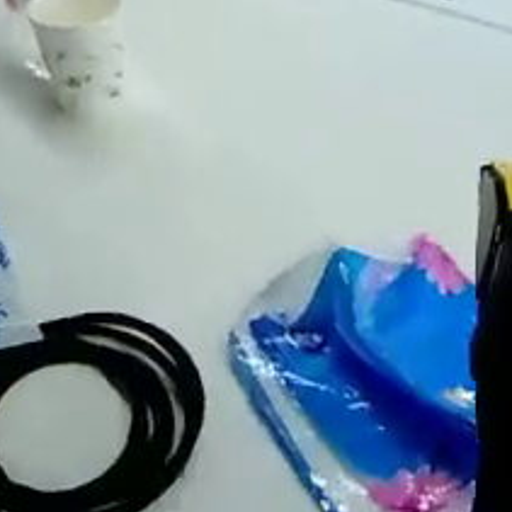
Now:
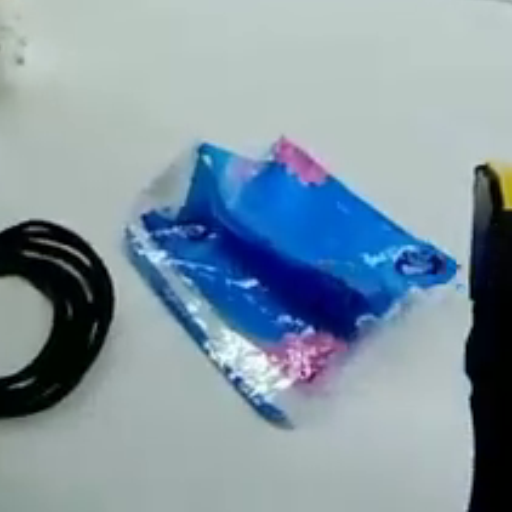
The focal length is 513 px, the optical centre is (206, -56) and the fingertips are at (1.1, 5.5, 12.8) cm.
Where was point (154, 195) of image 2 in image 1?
[268, 297]
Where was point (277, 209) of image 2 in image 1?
[411, 326]
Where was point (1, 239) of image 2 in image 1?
[73, 322]
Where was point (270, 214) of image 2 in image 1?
[403, 334]
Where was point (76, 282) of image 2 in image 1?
[158, 382]
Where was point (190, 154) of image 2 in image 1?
[320, 257]
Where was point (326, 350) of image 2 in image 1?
[441, 491]
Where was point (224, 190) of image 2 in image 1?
[357, 307]
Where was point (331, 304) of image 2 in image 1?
[458, 446]
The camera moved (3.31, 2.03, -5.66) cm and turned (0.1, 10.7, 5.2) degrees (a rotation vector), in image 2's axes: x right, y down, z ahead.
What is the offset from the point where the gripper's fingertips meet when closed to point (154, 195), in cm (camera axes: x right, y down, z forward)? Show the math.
Match in image 1: (268, 297)
Lens distortion: too large to triangulate
Depth by eye: about 24.5 cm
Right of the camera: about -2.8 cm
Down from the camera: about 13.2 cm
From the fingertips = (right, down, depth) - fingertips = (-2.8, 13.2, 24.5) - (1.1, 5.5, 12.8) = (-3.9, 7.7, 11.7) cm
Is that point where the fingertips would close? no
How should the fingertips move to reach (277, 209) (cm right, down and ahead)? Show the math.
Match in image 1: (411, 326)
Lens distortion: too large to triangulate
Depth by eye: about 21.7 cm
Right of the camera: about 3.4 cm
Down from the camera: about 12.6 cm
From the fingertips = (right, down, depth) - fingertips = (3.4, 12.6, 21.7) - (1.1, 5.5, 12.8) = (2.3, 7.1, 8.9) cm
Is that point where the fingertips would close? no
